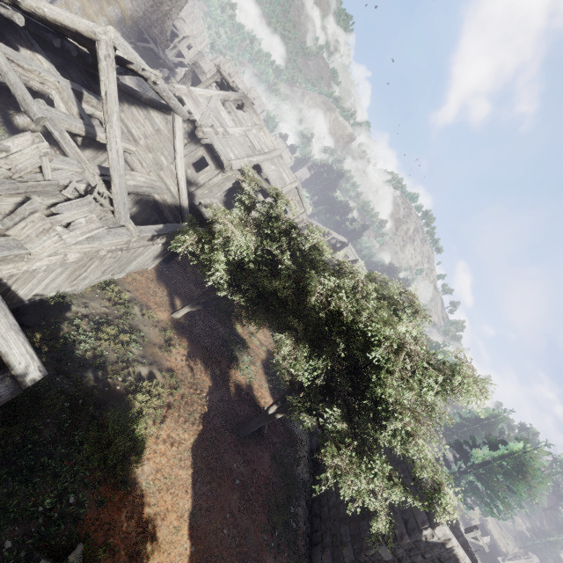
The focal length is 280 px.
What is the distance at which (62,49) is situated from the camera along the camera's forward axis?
1077cm

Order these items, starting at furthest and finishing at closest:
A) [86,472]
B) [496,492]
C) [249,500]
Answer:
1. [496,492]
2. [249,500]
3. [86,472]

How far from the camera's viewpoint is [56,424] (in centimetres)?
678

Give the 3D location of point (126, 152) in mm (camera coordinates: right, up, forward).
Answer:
(-7209, 5984, 13070)

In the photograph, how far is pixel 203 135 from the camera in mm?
15250

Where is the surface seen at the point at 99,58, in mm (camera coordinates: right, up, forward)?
(-5198, 6381, 8055)

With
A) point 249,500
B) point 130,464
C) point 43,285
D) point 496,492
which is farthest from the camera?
point 496,492

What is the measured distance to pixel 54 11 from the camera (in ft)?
25.8

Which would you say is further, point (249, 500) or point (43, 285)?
point (249, 500)

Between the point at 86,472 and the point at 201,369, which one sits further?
the point at 201,369

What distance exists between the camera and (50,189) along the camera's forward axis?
7.21 metres

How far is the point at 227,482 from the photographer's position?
9211mm

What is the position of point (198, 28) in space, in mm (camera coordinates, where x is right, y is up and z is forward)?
(-21558, 65586, 73000)

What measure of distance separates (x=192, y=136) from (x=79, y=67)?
213 inches

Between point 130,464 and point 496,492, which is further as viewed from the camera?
point 496,492

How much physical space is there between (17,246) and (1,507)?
16.1 ft

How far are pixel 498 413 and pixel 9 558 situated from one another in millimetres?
47831

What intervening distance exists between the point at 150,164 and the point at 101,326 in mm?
7918

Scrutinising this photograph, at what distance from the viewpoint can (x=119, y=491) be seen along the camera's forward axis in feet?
22.0

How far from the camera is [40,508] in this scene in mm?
5543

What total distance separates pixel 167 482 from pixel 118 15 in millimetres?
35044

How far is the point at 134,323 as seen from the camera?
11.1m

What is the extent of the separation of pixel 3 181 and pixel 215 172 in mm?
11632
